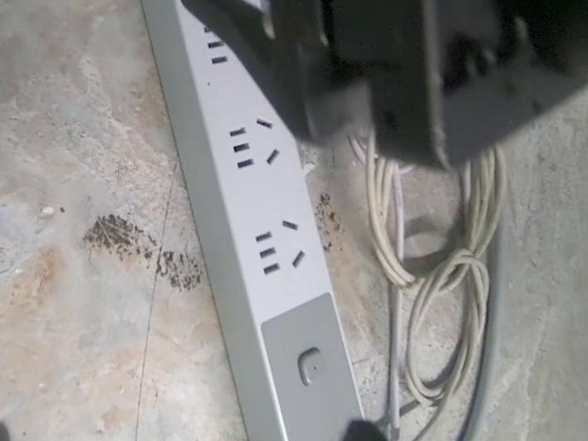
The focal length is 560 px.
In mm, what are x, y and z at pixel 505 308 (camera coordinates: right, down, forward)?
(120, 45, 379)

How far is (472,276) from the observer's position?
1.181ft

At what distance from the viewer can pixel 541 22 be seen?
0.11 metres

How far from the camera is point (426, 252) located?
0.34 meters

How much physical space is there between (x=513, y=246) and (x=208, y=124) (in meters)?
0.23

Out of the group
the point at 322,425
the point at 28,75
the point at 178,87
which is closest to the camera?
the point at 28,75

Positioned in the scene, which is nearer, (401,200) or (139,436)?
(139,436)

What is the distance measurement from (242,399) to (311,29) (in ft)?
0.61

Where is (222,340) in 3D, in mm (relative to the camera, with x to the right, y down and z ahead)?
(-34, 50, 261)

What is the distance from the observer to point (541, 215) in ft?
1.33

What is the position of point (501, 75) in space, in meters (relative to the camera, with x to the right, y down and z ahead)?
(0.037, -0.026, 0.112)

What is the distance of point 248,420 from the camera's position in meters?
0.26

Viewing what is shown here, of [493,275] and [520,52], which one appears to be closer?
[520,52]

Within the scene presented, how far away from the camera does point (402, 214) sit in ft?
1.04

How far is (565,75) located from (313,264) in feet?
0.49

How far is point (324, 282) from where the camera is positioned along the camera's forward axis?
0.846ft

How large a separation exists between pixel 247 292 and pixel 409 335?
12.6 cm

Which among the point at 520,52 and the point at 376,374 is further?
the point at 376,374

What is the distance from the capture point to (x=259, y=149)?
23.8 centimetres

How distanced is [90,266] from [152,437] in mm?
71

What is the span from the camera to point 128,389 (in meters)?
0.23

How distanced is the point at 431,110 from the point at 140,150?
161 millimetres

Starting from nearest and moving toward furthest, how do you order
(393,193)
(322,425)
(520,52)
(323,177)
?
(520,52) < (322,425) < (323,177) < (393,193)
